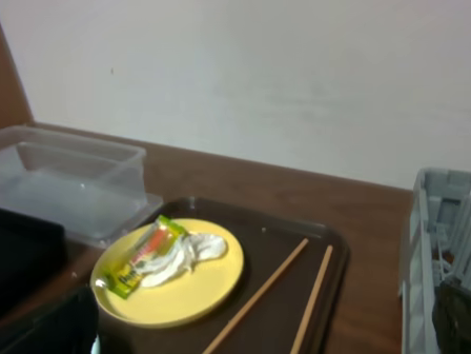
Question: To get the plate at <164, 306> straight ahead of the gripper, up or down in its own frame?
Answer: down

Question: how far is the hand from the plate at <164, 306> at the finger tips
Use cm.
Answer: 33.5 cm

